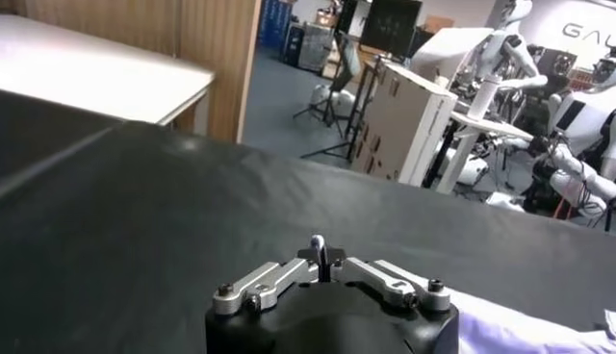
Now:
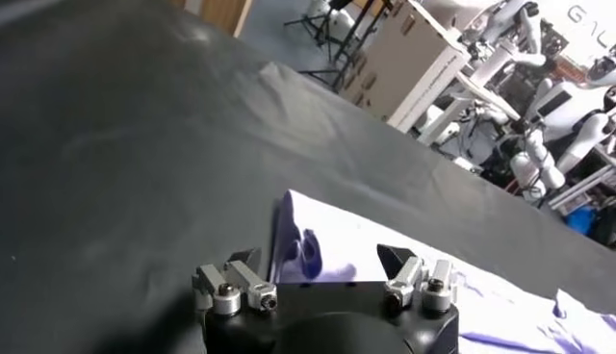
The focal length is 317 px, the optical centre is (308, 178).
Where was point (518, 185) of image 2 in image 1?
[569, 204]
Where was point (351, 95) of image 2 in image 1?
[363, 160]
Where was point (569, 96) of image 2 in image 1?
[582, 104]
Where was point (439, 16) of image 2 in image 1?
[426, 71]
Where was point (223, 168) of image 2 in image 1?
[204, 247]
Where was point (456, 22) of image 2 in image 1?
[441, 72]
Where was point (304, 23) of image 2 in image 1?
[311, 111]
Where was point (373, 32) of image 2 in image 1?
[371, 101]
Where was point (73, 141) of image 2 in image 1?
[76, 249]
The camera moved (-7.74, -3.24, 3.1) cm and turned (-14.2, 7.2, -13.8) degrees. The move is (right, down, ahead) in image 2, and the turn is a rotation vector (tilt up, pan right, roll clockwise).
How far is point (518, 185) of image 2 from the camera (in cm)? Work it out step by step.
Match in image 1: (569, 204)
Lens distortion: small
Without the rotation = (569, 204) rotated by (14.2, -7.2, 13.8) degrees = (503, 178)
Shift in x = 503 − 518 = -15 px
Pixels from centre = 503 − 308 = 195 px
Depth = (focal length × move right − pixels from centre × move ahead) / shift = (317 × (-7.74) − 195 × 3.1) / (-15) = (-2453.58 − 604.5) / (-15) = -3058.08 / (-15) = 203.9 cm
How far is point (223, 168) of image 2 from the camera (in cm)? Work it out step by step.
Match in image 1: (204, 247)
Lens distortion: small
Without the rotation = (204, 247) rotated by (14.2, -7.2, 13.8) degrees = (155, 137)
Shift in x = 155 − 223 = -68 px
Pixels from centre = 155 − 308 = -153 px
Depth = (focal length × move right − pixels from centre × move ahead) / shift = (317 × (-7.74) − (-153) × 3.1) / (-68) = (-2453.58 − (-474.3)) / (-68) = -1979.28 / (-68) = 29.1 cm
